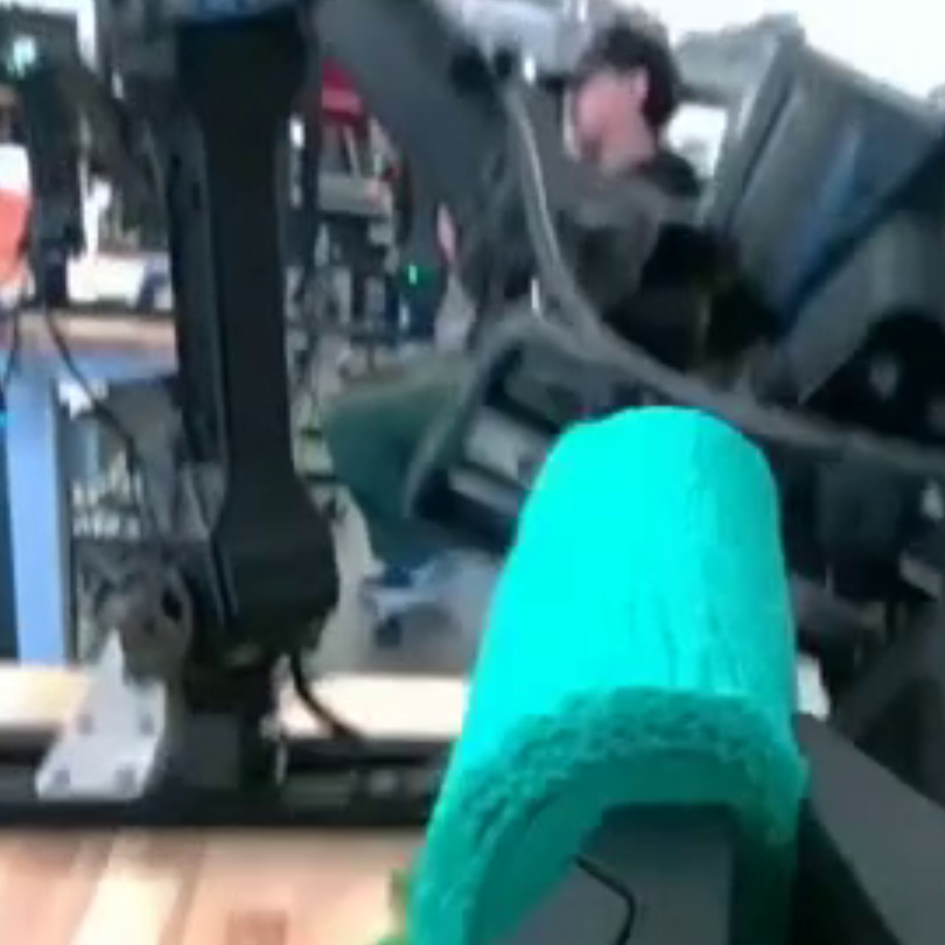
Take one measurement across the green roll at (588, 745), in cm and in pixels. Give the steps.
True size ≈ 2.8 cm
Edges: (459, 737), (798, 759)
Apparent size = √((798 - 459)² + (759 - 737)²) = 340 px
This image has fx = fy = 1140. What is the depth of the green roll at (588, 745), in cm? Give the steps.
Depth = focal length · true size / apparent size = 1140 · 2.8 / 340 = 9.4 cm
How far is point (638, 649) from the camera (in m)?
0.091
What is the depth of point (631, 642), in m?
0.093
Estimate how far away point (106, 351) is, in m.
1.842
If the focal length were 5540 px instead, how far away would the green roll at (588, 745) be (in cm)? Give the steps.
Depth = focal length · true size / apparent size = 5540 · 2.8 / 340 = 45.6 cm
